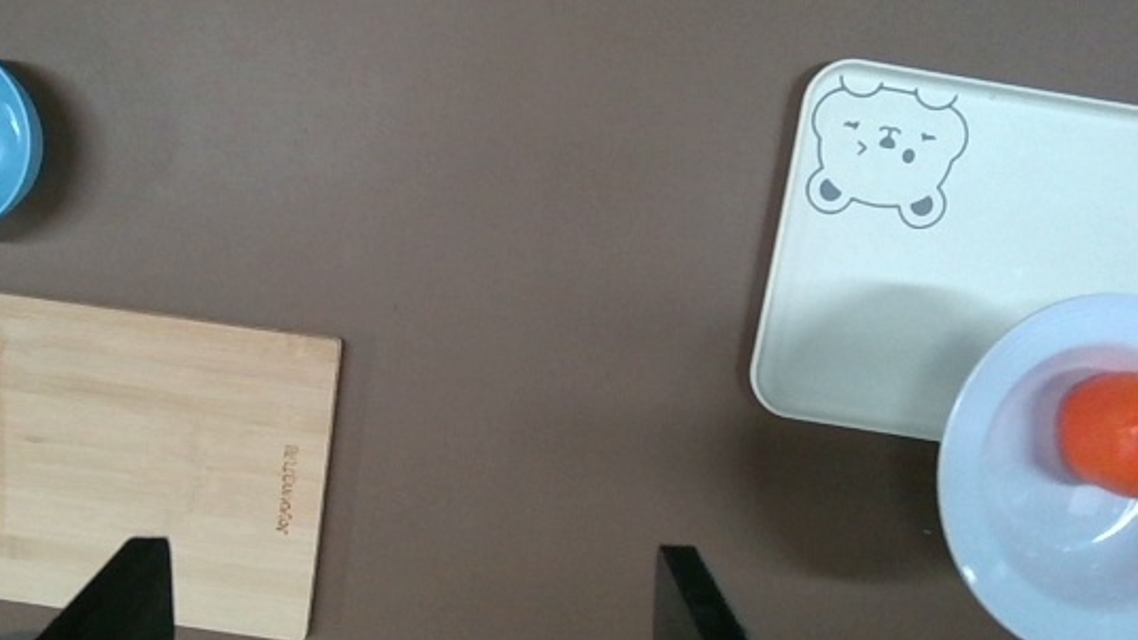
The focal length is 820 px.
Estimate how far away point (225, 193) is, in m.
0.612
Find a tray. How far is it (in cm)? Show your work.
Location: (952, 206)
Opposite edges: (926, 437), (984, 84)
Apparent size = √((984 - 926)² + (437 - 84)²) = 358 px
True size ≈ 26.4 cm
Distance = focal length × true size / apparent size = 820 × 26.4 / 358 = 60.5 cm
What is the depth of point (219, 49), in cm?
60.3
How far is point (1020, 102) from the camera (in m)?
0.592
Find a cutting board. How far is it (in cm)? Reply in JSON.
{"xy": [132, 424], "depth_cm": 61.7}
